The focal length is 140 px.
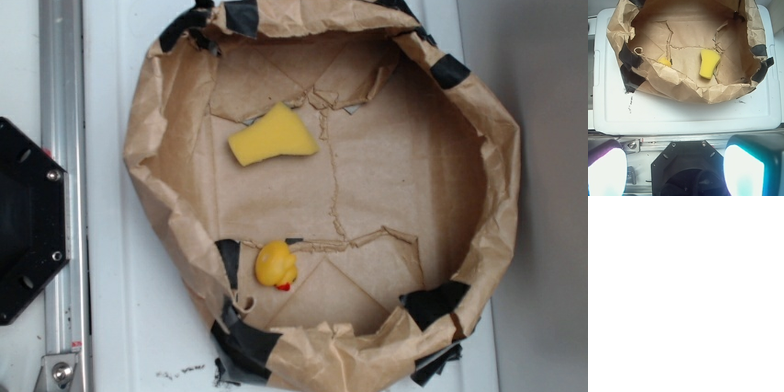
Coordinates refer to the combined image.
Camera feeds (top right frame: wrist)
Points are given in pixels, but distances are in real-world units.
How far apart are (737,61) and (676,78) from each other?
0.183 meters

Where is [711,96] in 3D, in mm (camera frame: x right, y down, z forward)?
(37, -2, 199)

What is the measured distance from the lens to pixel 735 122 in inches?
11.74

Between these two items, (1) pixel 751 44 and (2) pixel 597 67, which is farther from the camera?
(2) pixel 597 67

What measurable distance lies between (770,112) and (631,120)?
30.6cm

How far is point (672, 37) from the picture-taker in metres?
0.303

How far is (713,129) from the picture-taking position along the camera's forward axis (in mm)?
293

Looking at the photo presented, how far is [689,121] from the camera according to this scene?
0.954 ft

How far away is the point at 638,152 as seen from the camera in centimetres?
27.8

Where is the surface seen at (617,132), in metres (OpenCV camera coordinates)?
(-0.148, 0.076, 0.276)

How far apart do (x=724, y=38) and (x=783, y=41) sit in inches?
6.02

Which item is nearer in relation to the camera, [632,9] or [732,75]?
[632,9]

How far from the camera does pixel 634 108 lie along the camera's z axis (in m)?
0.284

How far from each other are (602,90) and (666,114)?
153mm

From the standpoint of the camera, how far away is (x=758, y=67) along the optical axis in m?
0.202

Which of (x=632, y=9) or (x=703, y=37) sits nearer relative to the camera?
(x=632, y=9)

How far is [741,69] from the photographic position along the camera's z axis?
0.995 feet
